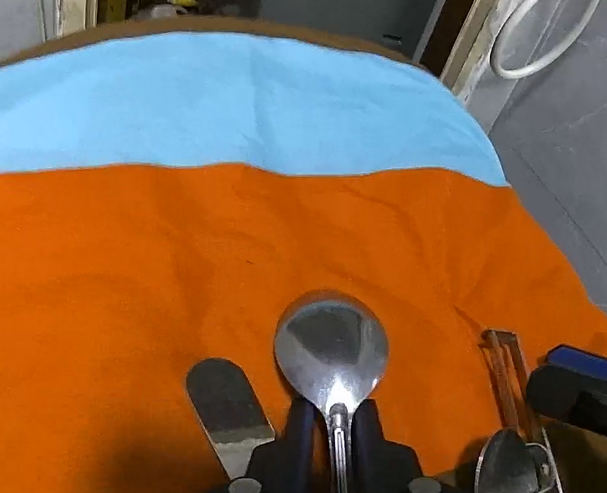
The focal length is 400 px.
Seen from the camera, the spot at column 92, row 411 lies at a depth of 10.0 cm.
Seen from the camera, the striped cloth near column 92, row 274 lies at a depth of 13.1 cm.
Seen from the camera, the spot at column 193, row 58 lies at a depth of 24.4 cm.
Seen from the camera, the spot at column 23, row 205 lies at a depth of 14.2 cm.
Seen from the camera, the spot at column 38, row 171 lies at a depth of 15.6 cm.
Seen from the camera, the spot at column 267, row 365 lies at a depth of 12.6 cm.
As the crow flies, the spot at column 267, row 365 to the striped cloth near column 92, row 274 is 7.2 cm.
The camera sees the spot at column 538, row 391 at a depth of 11.4 cm.
